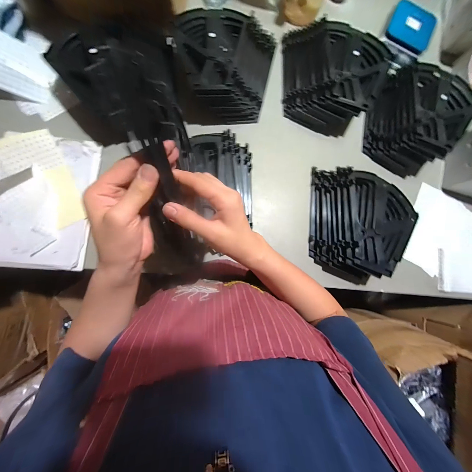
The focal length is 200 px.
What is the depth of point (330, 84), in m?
0.536
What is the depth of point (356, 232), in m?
0.497
